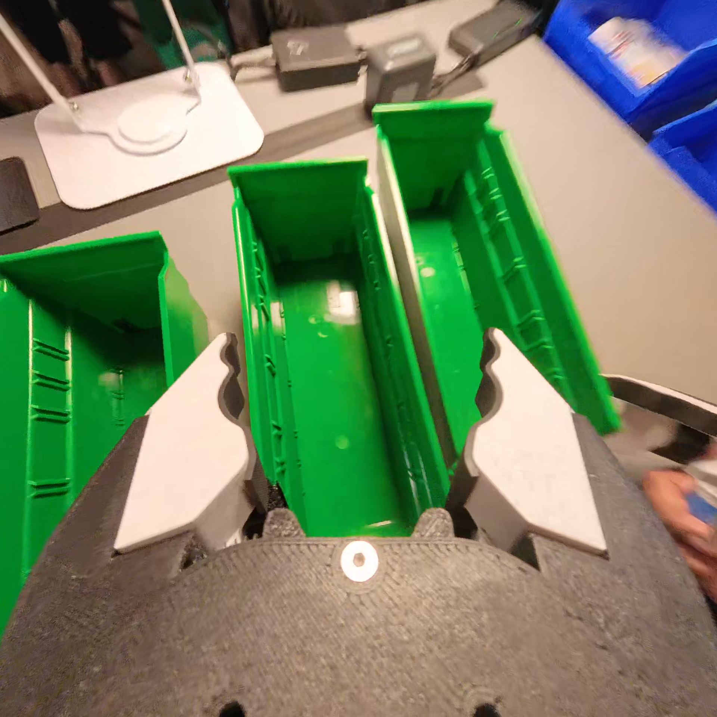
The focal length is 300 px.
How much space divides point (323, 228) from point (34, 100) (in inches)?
90.55

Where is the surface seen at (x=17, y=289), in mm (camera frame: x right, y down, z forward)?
(-226, -46, 199)

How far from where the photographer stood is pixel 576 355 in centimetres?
20.1

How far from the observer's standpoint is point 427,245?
331 mm

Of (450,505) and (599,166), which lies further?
(599,166)

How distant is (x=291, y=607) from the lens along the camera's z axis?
0.04 metres

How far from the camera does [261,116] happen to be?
375 mm

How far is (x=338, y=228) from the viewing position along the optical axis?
11.28 inches

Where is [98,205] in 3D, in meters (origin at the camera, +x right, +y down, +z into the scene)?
(-0.276, -0.162, 0.319)

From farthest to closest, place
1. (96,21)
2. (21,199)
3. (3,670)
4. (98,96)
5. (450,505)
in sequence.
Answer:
(96,21), (98,96), (21,199), (450,505), (3,670)

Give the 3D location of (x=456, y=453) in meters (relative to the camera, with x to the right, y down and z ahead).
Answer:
(0.058, 0.056, 0.177)

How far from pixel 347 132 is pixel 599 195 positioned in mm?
320

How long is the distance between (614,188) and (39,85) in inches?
99.58

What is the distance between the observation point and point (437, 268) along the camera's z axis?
0.32 meters

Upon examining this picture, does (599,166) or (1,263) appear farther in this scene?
(599,166)

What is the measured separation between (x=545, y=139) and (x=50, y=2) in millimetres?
2109

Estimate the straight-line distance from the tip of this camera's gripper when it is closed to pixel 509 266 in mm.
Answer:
170

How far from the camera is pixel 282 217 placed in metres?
0.26

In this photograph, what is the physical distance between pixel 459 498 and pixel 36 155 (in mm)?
536

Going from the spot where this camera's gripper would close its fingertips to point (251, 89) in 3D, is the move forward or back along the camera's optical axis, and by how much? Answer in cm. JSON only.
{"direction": "forward", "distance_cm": 23.5}

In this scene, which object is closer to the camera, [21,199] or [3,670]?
[3,670]

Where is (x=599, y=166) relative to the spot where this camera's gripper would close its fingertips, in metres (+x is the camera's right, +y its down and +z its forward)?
(0.306, -0.228, 0.230)

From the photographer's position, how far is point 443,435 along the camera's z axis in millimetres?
190

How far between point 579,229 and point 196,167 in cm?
44.6

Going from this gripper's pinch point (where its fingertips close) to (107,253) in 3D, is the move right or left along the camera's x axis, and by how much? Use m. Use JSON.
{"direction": "left", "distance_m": 0.169}

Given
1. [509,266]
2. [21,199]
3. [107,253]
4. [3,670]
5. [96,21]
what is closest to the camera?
[3,670]

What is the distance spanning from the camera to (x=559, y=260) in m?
0.34
